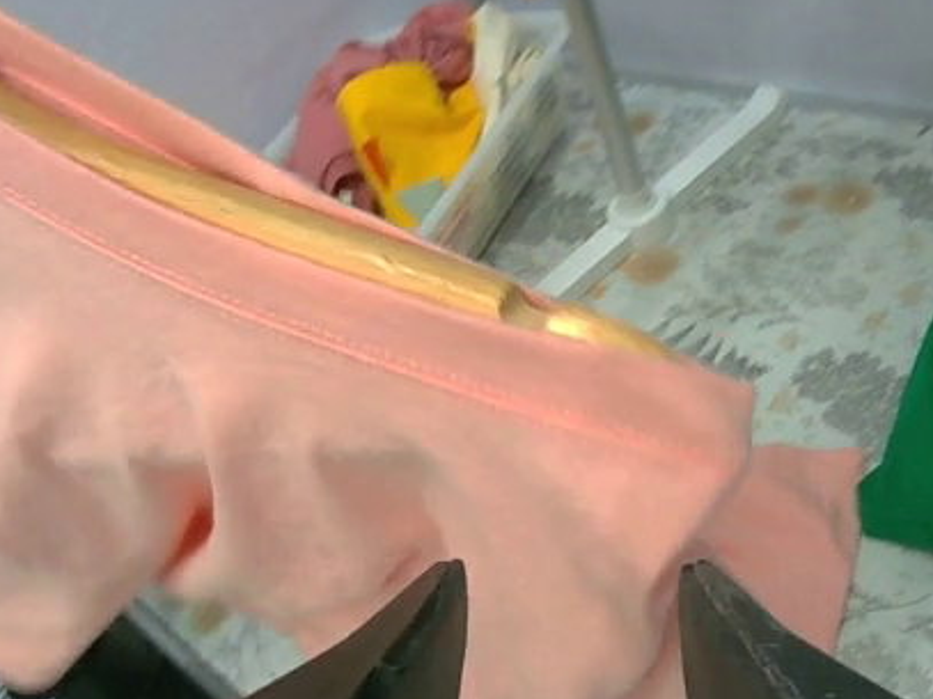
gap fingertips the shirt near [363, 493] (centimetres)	9.1
